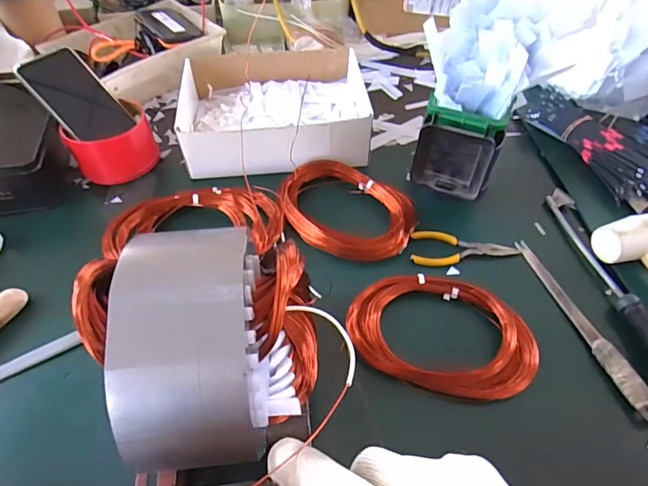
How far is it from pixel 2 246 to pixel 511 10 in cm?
60.8

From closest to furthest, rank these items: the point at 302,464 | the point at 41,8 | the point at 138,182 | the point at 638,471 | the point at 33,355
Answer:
the point at 302,464, the point at 638,471, the point at 33,355, the point at 138,182, the point at 41,8

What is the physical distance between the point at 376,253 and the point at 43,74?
19.11 inches

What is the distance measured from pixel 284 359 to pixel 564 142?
0.52 metres

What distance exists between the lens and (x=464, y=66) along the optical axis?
1.492 ft

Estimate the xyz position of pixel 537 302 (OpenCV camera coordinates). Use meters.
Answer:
(0.223, 0.062, 0.460)

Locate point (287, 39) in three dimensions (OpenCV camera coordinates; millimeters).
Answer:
(-63, -351, 758)

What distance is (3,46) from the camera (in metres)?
0.70

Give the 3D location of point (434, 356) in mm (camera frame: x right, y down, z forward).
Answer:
(122, 127, 487)

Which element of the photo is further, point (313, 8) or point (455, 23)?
point (313, 8)

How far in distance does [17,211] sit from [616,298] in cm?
69.8

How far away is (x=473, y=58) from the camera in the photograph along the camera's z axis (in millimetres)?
449

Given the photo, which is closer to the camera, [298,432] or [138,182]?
[298,432]

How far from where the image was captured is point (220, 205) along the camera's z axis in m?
0.52

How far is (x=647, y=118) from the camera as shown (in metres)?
0.66

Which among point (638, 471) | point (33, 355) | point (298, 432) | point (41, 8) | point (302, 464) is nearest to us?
point (302, 464)

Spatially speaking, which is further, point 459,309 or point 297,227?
point 297,227

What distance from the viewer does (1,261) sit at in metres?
0.51

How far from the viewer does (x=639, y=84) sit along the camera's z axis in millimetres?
599

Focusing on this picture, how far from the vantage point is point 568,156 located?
61.2 centimetres

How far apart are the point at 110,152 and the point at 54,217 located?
11.1 centimetres

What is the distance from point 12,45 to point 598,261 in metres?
0.90

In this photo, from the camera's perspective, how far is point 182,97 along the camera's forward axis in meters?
0.58
